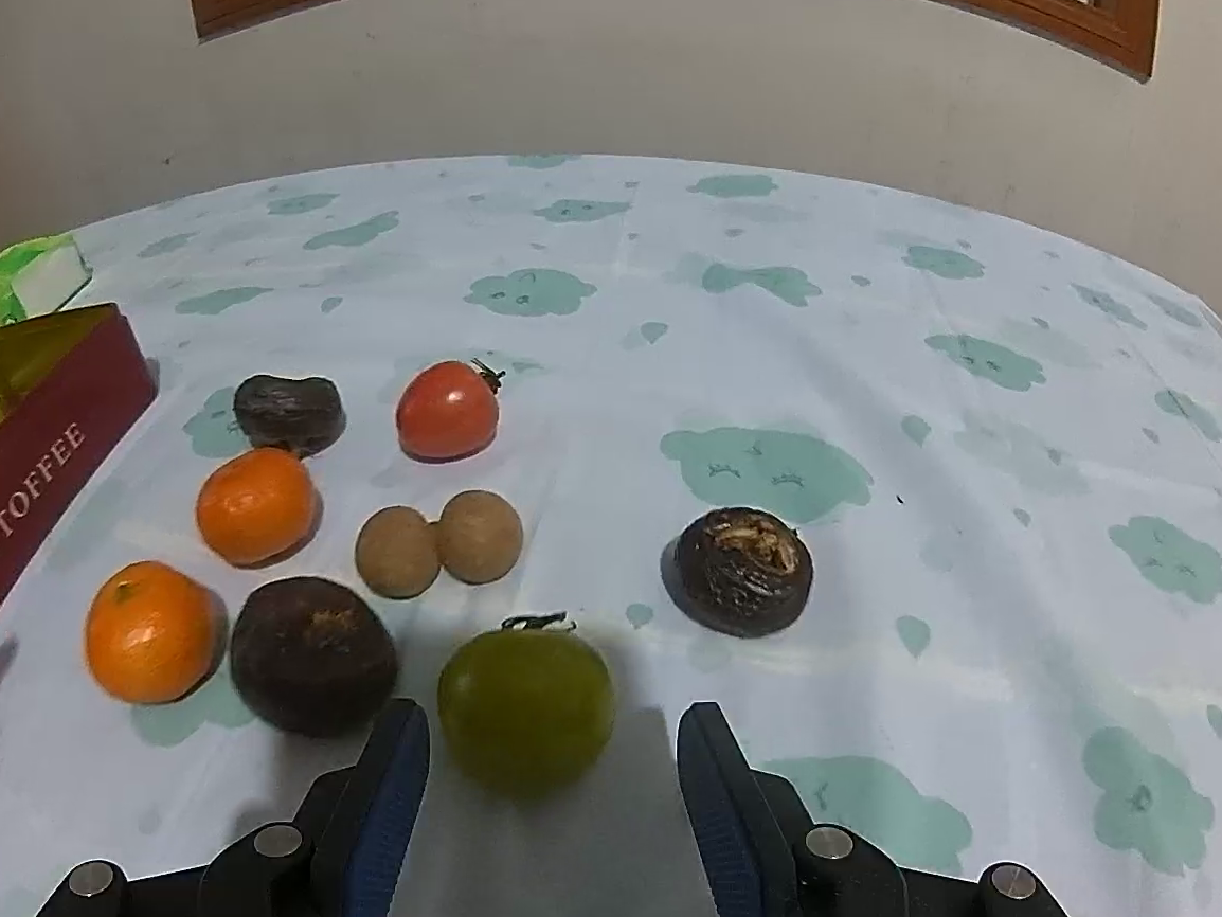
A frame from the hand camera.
Find the depth of the green tomato at 525,697. Give it in m.
roughly 0.126 meters
Exceeds 0.02 meters in width: the red tomato at 449,410?
yes
Width across the green tomato at 525,697, please. Give it in m.
roughly 0.038 meters
What's the as-the-crow-flies distance from the red tomato at 449,410 to the green tomato at 525,697? Give it in m.
roughly 0.111 meters
